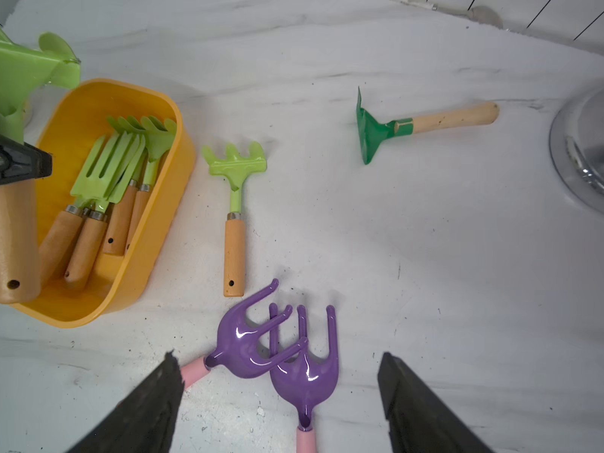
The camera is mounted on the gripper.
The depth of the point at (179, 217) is 31 cm.
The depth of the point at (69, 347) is 28 cm.
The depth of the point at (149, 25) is 38 cm.
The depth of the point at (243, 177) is 31 cm.
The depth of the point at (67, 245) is 27 cm.
